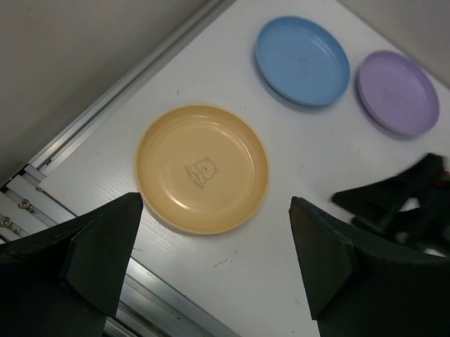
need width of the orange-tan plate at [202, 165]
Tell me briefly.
The orange-tan plate at [202, 165] has a width of 19.6 centimetres.
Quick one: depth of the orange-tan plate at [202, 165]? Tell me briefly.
The orange-tan plate at [202, 165] sits 42.1 centimetres from the camera.
